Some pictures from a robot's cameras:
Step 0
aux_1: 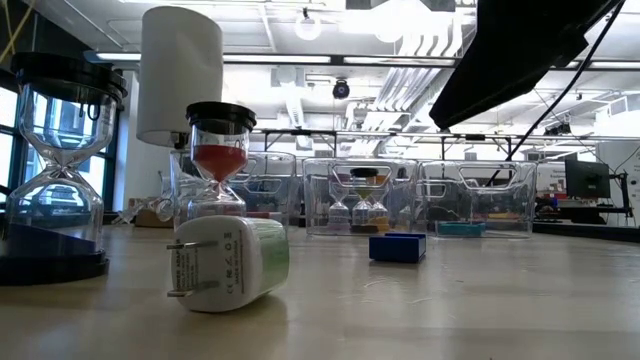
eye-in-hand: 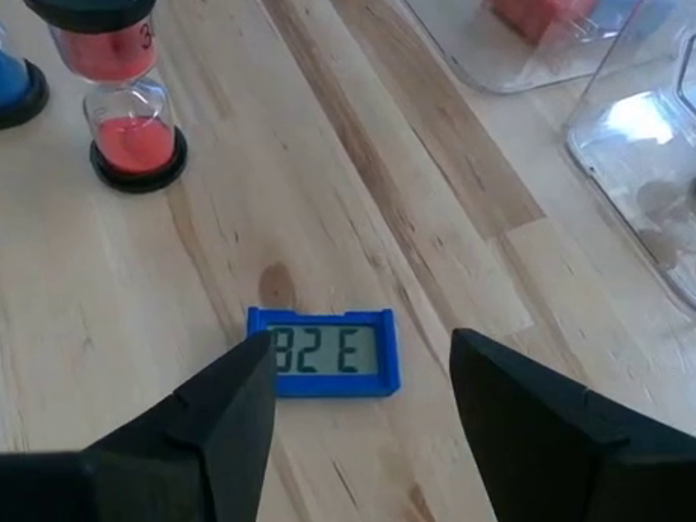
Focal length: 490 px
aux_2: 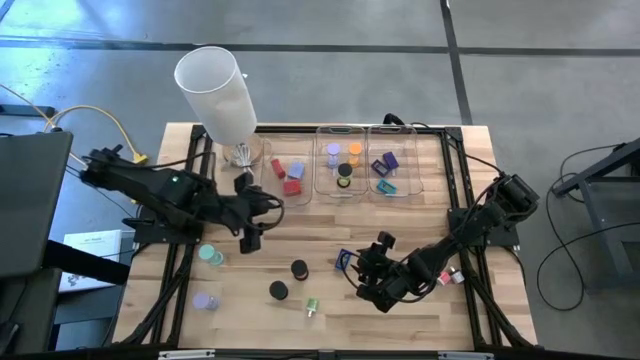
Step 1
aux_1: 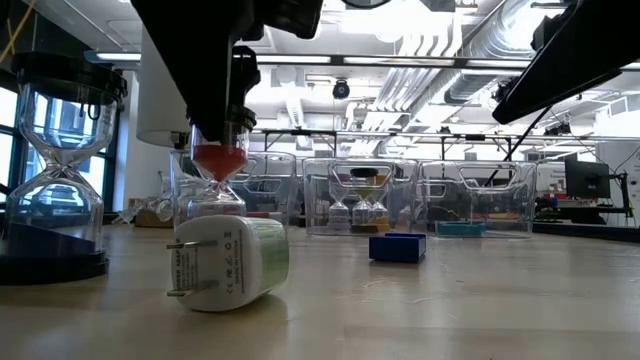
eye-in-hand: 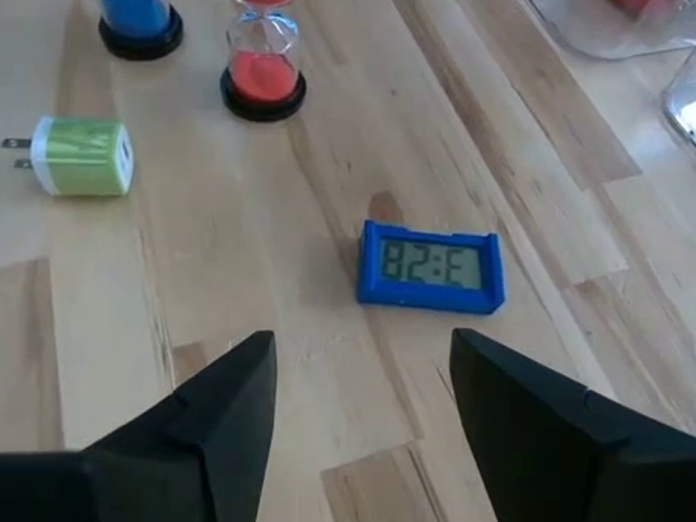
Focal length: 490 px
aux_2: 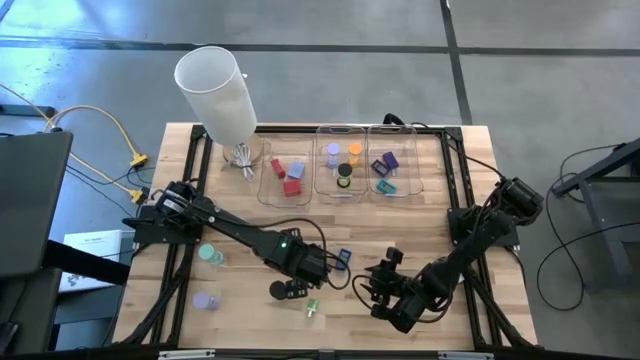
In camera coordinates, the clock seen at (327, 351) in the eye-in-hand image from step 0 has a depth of 20.2 centimetres.
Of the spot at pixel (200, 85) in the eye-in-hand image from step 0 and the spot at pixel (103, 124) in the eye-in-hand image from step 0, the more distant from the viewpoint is the spot at pixel (200, 85) in the eye-in-hand image from step 0.
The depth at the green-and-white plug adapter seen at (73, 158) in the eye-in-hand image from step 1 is 20.2 centimetres.
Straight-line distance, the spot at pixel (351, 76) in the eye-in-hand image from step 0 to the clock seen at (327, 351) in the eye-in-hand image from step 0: 17.7 centimetres.
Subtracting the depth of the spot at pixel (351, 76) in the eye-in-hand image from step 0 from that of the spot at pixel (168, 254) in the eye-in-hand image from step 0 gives -7.4 centimetres.
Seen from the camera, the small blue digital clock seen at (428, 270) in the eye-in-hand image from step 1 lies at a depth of 21.8 centimetres.
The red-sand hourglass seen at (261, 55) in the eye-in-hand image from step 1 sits 23.9 centimetres from the camera.
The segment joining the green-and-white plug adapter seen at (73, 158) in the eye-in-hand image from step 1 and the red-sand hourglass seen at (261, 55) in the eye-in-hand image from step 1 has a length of 10.1 centimetres.
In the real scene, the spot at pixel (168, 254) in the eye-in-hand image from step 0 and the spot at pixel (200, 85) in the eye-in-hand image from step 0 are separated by 10.9 centimetres, point to point.
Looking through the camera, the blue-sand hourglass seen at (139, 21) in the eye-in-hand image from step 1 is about 25.8 centimetres away.
